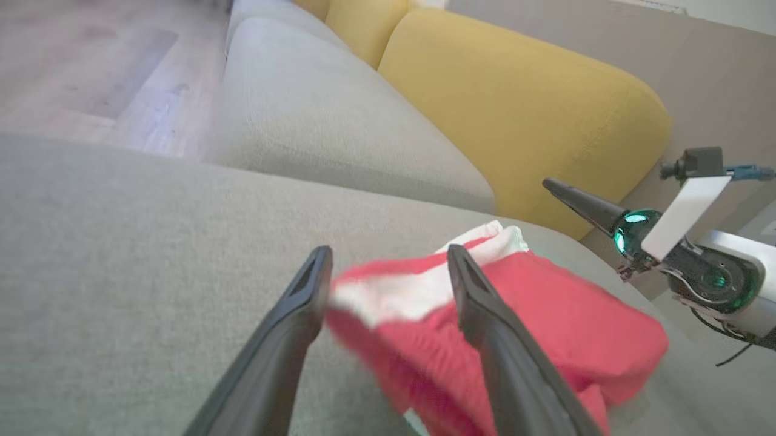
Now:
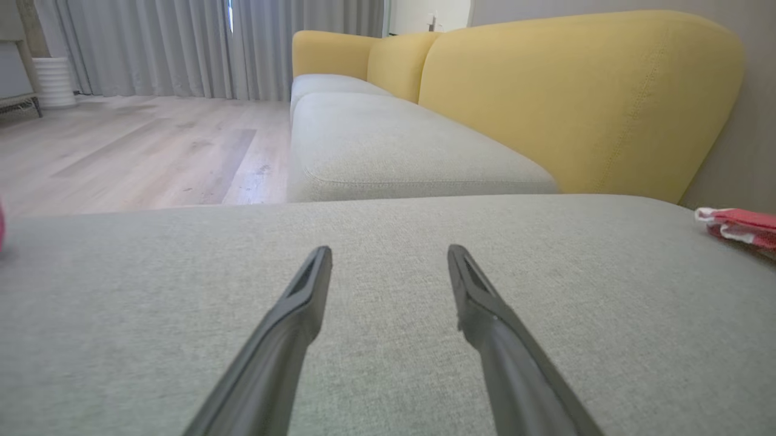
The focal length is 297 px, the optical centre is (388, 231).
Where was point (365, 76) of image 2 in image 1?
[324, 15]
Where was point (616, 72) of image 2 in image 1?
[574, 116]
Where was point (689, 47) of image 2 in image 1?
[637, 115]
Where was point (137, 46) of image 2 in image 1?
out of view
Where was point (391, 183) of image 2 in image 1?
[349, 165]
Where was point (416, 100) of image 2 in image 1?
[375, 66]
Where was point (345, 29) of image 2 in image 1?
out of view
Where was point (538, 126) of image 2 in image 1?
[492, 140]
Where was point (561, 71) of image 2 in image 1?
[527, 96]
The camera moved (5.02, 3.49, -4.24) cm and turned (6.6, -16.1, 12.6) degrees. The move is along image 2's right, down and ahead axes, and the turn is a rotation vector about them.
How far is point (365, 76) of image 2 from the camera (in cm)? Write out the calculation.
In image 1: (324, 15)
Lens distortion: small
Corrected for the turn = (324, 15) rotated by (-6.6, 16.1, -12.6) degrees = (372, 78)
Shift in x = 372 - 365 = 7 px, too small to triangulate
Estimated depth: about 249.0 cm
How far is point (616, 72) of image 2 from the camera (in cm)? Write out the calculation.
In image 1: (574, 116)
Lens distortion: too large to triangulate
Estimated depth: about 55.9 cm
